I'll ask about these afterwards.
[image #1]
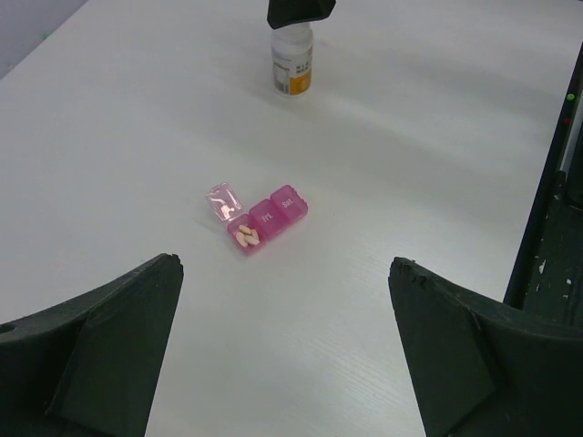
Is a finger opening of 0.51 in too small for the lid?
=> Yes.
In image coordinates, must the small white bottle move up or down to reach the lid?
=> Down.
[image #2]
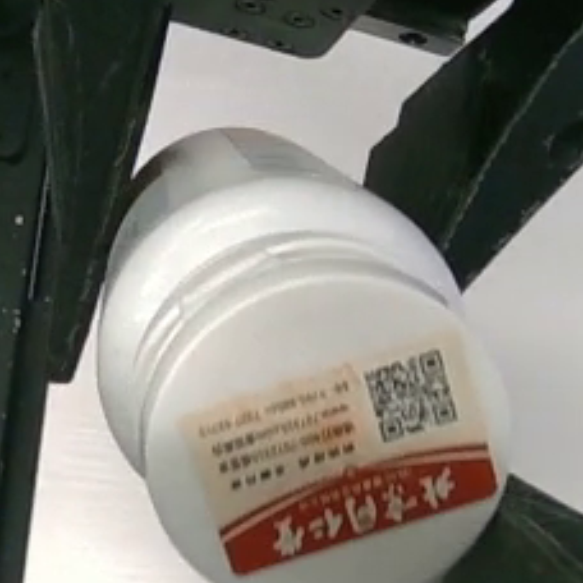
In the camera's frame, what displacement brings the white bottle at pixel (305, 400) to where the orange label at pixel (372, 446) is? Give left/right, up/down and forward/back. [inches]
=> Right by 0.3 in, down by 0.2 in, forward by 0.0 in.
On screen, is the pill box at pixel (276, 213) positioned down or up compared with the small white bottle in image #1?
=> Down.
